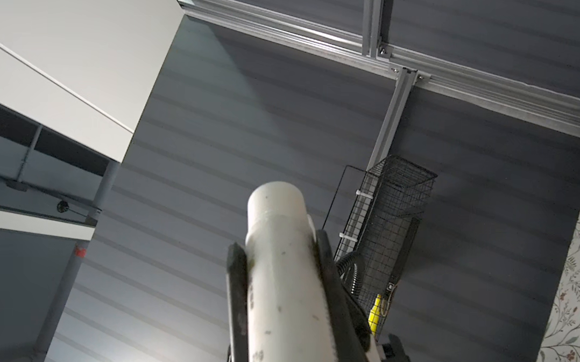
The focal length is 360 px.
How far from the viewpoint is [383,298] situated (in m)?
0.565

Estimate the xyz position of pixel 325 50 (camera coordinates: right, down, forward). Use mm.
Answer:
(79, -262, 829)

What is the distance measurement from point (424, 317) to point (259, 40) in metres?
0.678

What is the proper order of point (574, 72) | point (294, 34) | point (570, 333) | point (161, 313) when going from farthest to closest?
point (294, 34), point (161, 313), point (574, 72), point (570, 333)

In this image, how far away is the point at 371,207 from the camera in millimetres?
711

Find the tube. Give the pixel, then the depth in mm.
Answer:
(287,315), 92 mm

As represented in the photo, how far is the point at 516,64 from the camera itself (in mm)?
690

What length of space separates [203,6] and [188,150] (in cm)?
32.4

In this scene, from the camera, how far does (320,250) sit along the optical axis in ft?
0.368

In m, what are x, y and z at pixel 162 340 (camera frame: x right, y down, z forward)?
(-0.274, 0.324, 0.756)

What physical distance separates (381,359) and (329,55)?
0.754 m

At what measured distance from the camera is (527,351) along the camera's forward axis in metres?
0.638

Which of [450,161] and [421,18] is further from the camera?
[450,161]

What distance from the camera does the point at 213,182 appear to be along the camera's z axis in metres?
0.818

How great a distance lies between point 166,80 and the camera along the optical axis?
90.0 centimetres

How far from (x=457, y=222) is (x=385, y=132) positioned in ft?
0.750

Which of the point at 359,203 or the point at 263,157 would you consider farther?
the point at 263,157

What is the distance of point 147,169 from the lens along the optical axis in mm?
854
